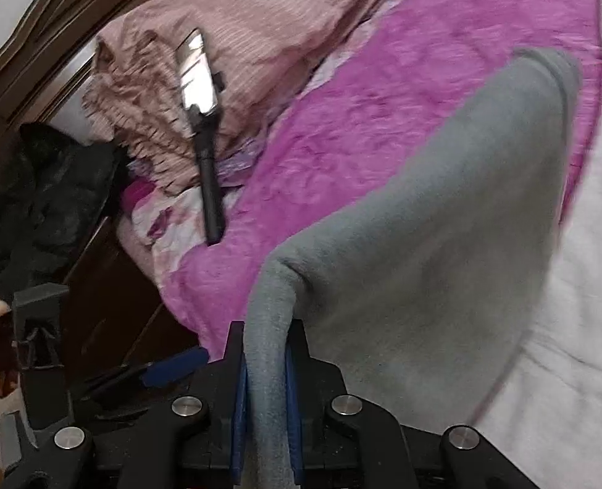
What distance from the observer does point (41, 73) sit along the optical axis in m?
0.785

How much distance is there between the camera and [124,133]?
73.3 cm

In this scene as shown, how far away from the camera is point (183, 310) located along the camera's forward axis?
0.442 meters

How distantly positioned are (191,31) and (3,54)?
2.170ft

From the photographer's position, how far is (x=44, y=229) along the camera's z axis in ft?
2.088

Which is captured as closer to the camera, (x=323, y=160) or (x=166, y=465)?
(x=166, y=465)

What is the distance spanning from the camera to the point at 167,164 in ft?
2.005

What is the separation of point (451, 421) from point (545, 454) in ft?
0.221

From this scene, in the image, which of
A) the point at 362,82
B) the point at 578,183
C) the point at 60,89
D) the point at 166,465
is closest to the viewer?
the point at 166,465

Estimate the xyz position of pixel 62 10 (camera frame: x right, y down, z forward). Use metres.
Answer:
(-0.656, -0.663, 0.761)

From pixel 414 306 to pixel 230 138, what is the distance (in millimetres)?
469

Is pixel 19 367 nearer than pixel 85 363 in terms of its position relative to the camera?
Yes

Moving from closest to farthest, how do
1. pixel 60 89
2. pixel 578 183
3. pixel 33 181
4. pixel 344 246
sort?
pixel 344 246
pixel 578 183
pixel 33 181
pixel 60 89

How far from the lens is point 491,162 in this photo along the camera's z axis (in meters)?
0.127

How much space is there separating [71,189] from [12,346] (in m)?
0.349

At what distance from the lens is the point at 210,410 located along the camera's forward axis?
0.080m

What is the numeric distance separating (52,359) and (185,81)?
1.662 ft

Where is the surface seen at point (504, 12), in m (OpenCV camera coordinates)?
(0.291, -0.315, 0.400)

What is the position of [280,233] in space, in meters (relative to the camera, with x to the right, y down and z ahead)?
(-0.021, -0.012, 0.394)

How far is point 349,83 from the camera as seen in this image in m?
0.513

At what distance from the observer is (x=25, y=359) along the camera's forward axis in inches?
5.81

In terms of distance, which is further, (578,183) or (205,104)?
(205,104)

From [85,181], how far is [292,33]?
507 millimetres
